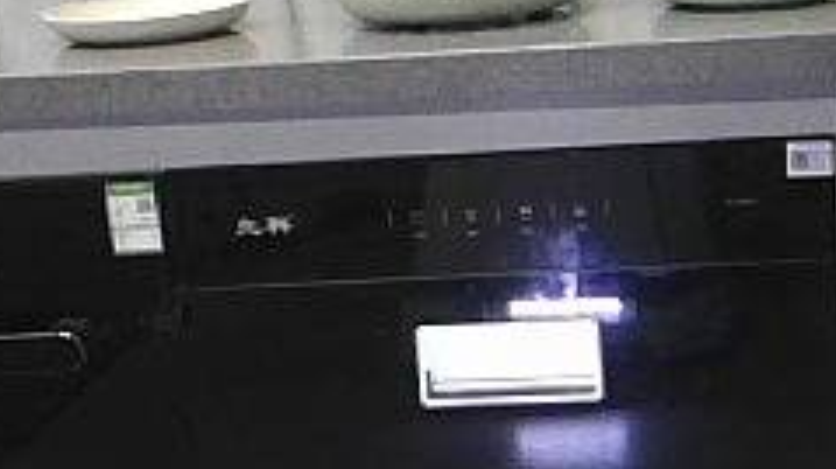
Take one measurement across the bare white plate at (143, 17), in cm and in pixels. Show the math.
Actual span ~ 17.4 cm
Edge pixels: (51, 24), (243, 11)
Span in pixels = sqrt((243 - 51)**2 + (24 - 11)**2) = 192 px
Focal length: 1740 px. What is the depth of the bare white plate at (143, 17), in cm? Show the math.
Depth = focal length * actual span / span in pixels = 1740 * 17.4 / 192 = 157.7 cm
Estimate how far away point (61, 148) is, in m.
1.49
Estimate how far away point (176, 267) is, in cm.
151.7
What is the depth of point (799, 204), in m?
1.47
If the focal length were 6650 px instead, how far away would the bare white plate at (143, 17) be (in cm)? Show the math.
Depth = focal length * actual span / span in pixels = 6650 * 17.4 / 192 = 602.7 cm
